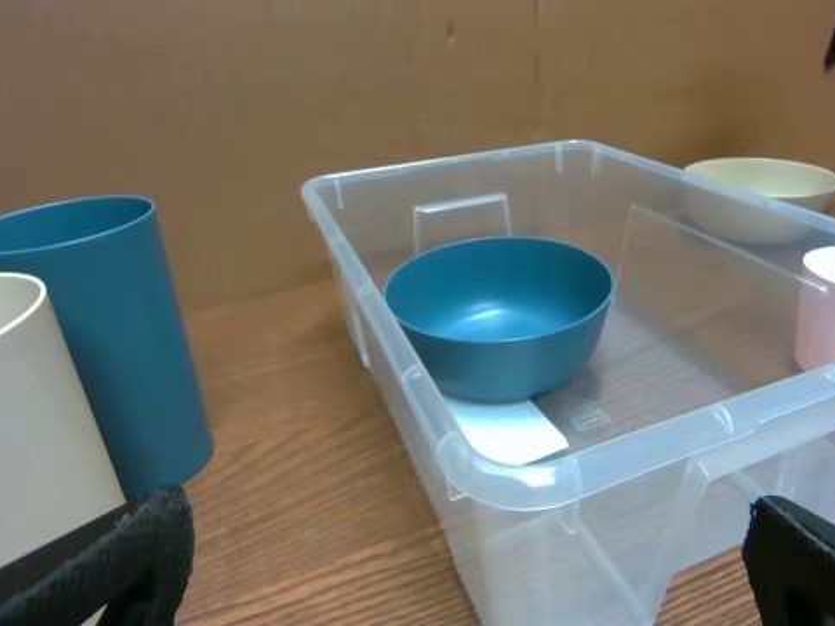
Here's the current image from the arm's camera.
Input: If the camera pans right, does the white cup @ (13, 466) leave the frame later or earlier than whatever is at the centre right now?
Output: earlier
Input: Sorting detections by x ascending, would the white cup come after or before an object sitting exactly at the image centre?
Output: before
